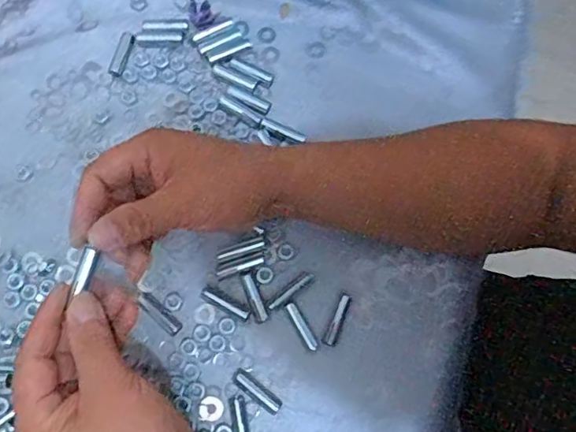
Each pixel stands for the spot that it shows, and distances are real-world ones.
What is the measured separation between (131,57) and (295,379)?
30.4 cm

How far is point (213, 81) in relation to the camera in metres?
0.47

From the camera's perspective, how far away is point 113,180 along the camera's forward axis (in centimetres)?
33.8

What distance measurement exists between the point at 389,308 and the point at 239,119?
7.78 inches

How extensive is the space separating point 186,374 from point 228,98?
225 millimetres

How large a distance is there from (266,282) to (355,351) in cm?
8.6

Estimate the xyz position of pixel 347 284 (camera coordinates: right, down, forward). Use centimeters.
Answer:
(4.6, 5.3, 42.8)

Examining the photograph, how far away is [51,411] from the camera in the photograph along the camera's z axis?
0.30m

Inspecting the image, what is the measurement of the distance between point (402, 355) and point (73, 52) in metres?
0.38

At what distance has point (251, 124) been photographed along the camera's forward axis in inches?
18.00

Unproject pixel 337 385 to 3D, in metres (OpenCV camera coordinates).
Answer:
(0.037, 0.127, 0.410)

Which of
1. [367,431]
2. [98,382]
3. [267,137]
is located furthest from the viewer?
[267,137]

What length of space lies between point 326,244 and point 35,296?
22.7 centimetres

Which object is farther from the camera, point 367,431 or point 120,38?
point 120,38

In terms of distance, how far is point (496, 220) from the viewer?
1.380 ft

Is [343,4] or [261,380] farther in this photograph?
[343,4]

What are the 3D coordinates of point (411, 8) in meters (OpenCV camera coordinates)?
(0.111, -0.187, 0.493)

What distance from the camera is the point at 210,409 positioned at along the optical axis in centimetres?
40.2

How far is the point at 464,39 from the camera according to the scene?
49.7 centimetres

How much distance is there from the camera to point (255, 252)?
427mm

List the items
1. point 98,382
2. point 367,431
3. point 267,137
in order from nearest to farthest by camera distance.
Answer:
1. point 98,382
2. point 367,431
3. point 267,137

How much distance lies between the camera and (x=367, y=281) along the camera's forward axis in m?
0.43

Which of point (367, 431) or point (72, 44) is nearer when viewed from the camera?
point (367, 431)
